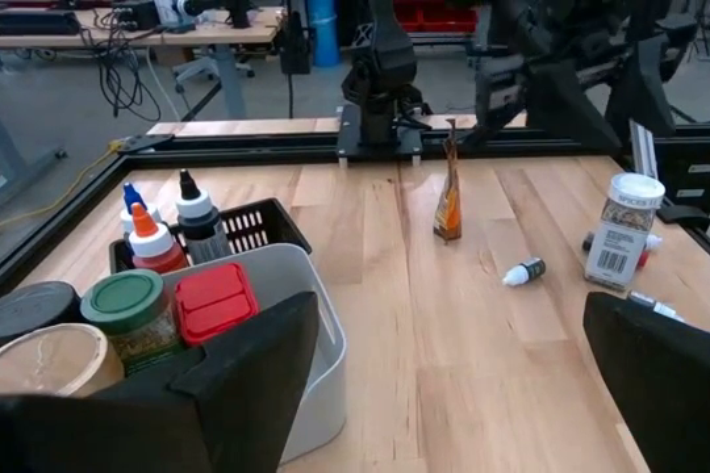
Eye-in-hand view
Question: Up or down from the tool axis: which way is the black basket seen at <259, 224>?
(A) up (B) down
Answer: (B) down

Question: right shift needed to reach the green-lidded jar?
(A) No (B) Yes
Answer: (A) No

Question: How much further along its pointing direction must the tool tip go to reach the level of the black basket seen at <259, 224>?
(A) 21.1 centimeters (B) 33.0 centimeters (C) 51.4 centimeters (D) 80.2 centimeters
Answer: (B) 33.0 centimeters

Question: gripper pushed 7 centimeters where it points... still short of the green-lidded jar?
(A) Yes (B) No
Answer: (A) Yes

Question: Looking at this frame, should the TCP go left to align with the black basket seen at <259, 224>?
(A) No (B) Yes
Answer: (B) Yes

